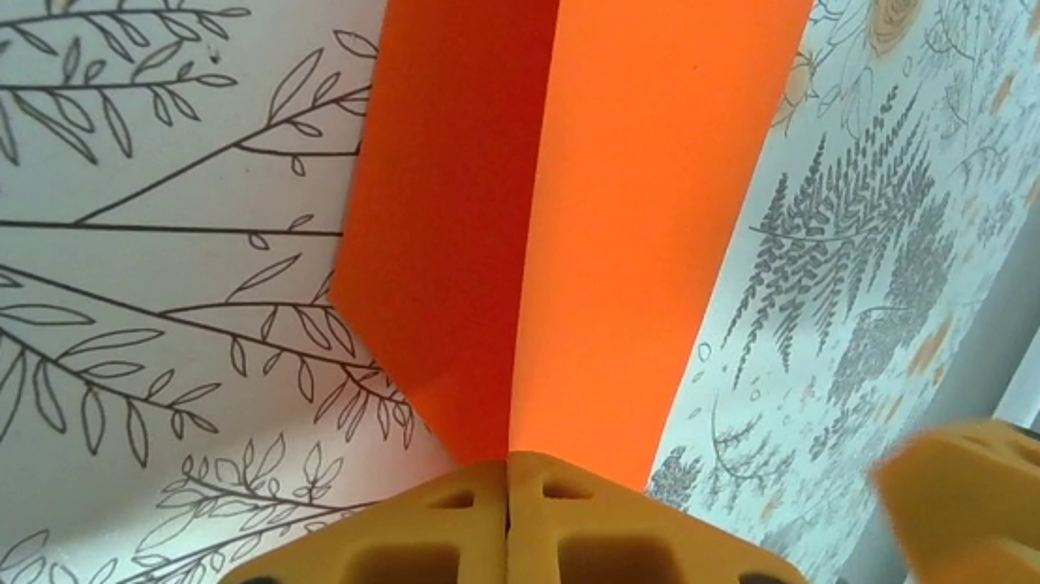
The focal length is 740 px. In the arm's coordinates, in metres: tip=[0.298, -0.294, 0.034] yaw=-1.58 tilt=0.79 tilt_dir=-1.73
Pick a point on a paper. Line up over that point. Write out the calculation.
Paper: pixel (652, 49)
Spot straight below the gripper: (392, 398)
Offset right in the image ≈ 0.049 m
Offset up in the image ≈ 0.041 m
Image right, in the arm's axes = (cos(yaw), sin(yaw)) = (cos(-1.58), sin(-1.58)) = (-0.009, -1.000)
Image up, in the arm's axes = (-sin(yaw), cos(yaw)) = (1.000, -0.009)
Move = offset right × image right + offset up × image up = 0.049 × (-0.009, -1.000) + 0.041 × (1.000, -0.009) = (0.041, -0.049) m
New position = tip + move = (0.298, -0.294) + (0.041, -0.049) = (0.339, -0.343) m
Length of the move = √(0.041² + (-0.049)²) = 0.064 m
Already lined up (within 0.02 m)? 0.064 ≥ 0.02, so no
